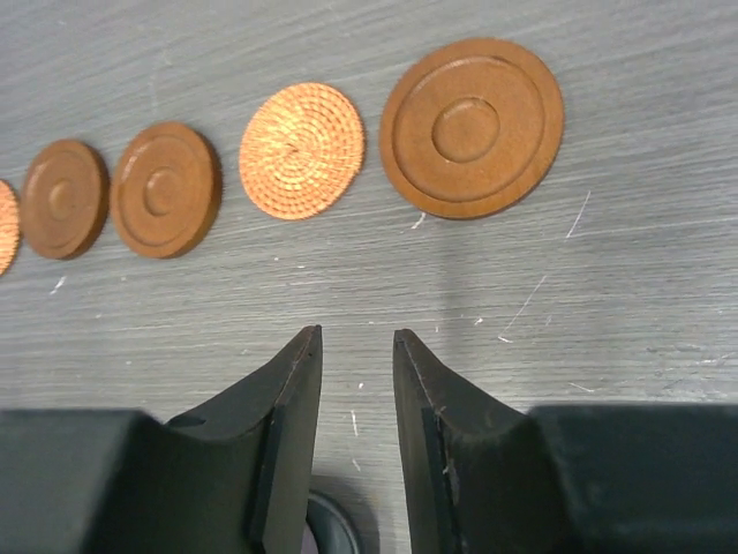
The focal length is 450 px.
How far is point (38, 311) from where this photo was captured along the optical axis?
42.1cm

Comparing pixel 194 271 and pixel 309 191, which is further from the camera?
pixel 194 271

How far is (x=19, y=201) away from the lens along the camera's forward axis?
1.442 feet

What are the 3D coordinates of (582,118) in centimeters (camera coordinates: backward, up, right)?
(-25.3, 9.2, 12.4)

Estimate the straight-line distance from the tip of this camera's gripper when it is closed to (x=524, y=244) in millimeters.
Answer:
152

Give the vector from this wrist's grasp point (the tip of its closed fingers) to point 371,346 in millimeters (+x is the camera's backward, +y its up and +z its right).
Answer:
(-143, -24, 8)

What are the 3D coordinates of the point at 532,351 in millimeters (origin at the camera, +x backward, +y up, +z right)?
(-256, -39, 96)

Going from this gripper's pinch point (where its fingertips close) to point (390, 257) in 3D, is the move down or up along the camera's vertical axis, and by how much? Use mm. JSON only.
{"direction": "up", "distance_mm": 33}

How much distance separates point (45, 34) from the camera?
0.442 metres

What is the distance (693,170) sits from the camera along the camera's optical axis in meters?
0.232

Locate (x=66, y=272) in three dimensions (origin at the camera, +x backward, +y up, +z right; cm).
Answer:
(-40.9, 0.8, -27.0)

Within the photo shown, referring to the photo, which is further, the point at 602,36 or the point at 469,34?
the point at 469,34

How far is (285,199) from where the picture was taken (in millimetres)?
318

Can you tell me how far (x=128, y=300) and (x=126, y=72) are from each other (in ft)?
0.662

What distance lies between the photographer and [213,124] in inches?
13.94

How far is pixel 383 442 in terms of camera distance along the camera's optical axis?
28.6 centimetres

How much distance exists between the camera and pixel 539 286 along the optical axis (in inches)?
10.11

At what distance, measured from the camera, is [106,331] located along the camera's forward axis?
38.5cm

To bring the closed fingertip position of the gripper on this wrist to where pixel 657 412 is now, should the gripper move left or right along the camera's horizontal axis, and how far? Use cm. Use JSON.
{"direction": "right", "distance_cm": 2.5}

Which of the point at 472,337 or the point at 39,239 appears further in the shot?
the point at 39,239

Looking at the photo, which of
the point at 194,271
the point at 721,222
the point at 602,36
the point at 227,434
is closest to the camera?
the point at 227,434

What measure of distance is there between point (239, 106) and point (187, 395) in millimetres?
225

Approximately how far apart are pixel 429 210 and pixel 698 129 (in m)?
0.144

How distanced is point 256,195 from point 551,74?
20.5 cm

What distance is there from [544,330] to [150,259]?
304 mm

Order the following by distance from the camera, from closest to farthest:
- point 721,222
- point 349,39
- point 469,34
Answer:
point 721,222
point 469,34
point 349,39

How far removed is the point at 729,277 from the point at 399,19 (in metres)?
0.246
